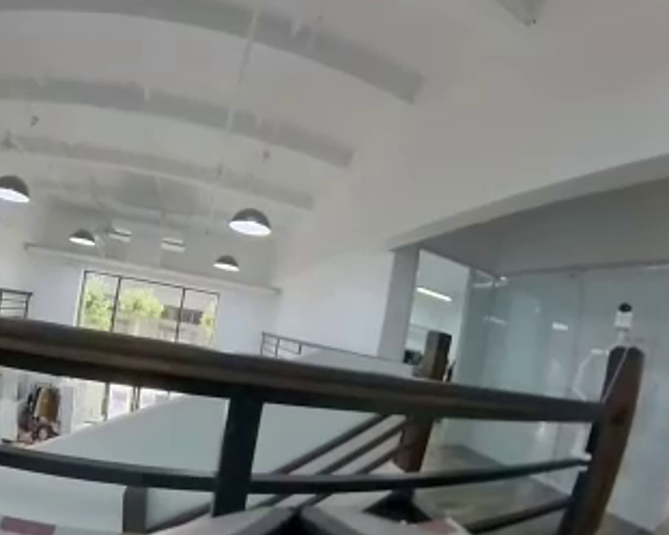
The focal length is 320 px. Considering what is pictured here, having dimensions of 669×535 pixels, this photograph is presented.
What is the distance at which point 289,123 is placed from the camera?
3858 mm

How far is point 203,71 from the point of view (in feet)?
10.198

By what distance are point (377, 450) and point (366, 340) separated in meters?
1.385

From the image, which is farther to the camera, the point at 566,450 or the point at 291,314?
the point at 291,314

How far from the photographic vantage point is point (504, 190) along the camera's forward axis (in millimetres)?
2120

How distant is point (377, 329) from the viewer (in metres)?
3.358

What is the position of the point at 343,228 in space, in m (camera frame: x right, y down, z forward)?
(0.113, -0.499, 4.285)

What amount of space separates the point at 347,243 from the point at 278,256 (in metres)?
1.802

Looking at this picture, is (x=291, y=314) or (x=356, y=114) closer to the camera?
(x=356, y=114)

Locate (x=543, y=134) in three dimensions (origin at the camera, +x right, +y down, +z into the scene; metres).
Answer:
(1.278, -0.863, 1.899)

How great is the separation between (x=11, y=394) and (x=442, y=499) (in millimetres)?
6375

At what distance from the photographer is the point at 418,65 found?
298.4 cm

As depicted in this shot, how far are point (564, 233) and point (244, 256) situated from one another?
451.2 centimetres

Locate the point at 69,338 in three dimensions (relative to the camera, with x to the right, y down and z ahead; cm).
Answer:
(-38.3, 8.6, 37.5)

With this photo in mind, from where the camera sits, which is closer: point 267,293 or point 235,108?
point 235,108

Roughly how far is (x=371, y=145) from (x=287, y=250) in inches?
87.96

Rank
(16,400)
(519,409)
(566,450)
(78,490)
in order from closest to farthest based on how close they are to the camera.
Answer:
(519,409)
(78,490)
(566,450)
(16,400)

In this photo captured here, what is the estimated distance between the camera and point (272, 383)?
49.5 centimetres

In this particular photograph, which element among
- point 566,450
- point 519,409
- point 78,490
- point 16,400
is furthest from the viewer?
point 16,400

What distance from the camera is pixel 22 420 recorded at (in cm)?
338.7

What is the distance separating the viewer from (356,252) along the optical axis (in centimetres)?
402.9

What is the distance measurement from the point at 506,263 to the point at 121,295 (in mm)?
5476

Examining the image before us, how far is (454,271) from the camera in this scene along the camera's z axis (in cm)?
429.7
